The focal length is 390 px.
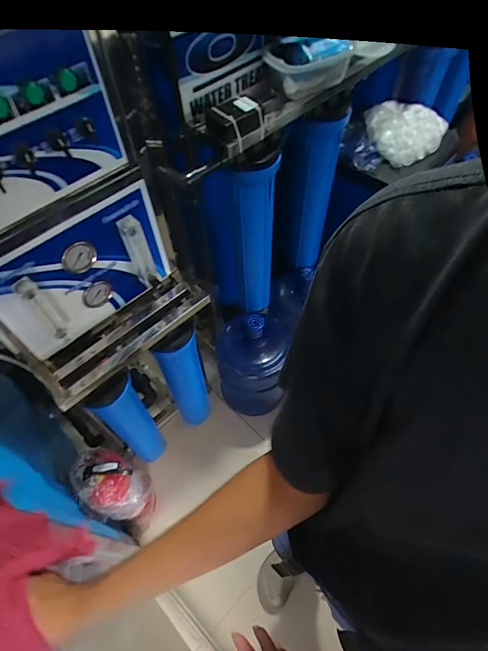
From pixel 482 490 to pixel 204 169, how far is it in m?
0.687

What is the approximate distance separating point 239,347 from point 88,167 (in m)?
0.769

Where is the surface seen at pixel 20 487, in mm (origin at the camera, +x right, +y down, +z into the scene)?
(-392, 283, 667)

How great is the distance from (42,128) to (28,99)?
1.38 inches

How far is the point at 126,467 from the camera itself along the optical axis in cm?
98.8

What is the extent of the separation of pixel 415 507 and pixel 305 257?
1.040 metres

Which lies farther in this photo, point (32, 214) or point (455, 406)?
point (32, 214)

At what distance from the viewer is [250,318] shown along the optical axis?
3.815ft

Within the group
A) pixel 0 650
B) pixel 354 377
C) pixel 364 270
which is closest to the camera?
pixel 364 270

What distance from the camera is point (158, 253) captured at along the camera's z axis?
886mm

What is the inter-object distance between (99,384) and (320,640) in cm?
96.8

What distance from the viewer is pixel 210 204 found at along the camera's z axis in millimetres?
1022

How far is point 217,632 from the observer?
1.091 meters

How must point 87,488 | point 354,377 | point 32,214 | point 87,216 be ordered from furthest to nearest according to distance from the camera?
point 87,488 → point 87,216 → point 32,214 → point 354,377

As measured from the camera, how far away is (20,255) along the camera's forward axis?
25.06 inches

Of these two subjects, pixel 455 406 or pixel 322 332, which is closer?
pixel 455 406

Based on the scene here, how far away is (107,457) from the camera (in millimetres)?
1006

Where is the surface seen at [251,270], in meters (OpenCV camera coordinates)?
(0.021, -0.156, 1.091)

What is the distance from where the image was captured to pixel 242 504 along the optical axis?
0.378m

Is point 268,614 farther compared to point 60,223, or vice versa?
point 268,614

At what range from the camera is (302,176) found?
0.983 meters

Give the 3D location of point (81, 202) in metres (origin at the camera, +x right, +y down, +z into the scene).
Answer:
(-0.280, -0.210, 0.662)

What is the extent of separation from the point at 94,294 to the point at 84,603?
1.900 ft
